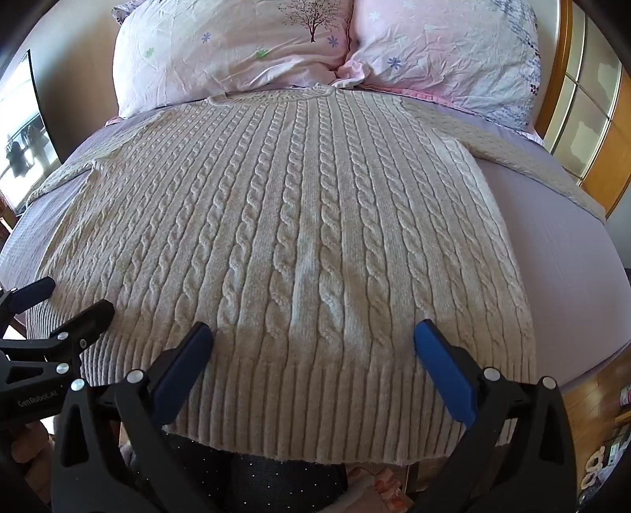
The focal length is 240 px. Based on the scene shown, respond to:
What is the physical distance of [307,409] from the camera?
87 mm

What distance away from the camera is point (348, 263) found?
128 mm

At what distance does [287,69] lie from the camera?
0.31m

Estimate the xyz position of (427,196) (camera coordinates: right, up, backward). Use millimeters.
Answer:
(88, 49, -162)

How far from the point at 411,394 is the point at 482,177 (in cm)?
19.7

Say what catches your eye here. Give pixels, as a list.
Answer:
- bed (571,268)

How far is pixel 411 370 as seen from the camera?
3.71 inches

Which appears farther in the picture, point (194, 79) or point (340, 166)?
point (194, 79)

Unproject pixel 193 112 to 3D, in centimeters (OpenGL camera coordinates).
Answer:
(-18.4, 23.3, -29.3)

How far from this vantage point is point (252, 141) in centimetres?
21.4

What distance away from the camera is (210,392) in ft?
0.29

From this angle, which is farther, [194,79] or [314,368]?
[194,79]

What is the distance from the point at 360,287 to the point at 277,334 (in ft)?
0.15

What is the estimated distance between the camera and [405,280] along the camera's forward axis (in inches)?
4.77

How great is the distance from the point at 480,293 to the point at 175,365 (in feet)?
0.51

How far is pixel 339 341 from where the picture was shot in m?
0.10

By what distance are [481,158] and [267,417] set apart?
34.6 cm

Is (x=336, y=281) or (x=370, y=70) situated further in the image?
(x=370, y=70)
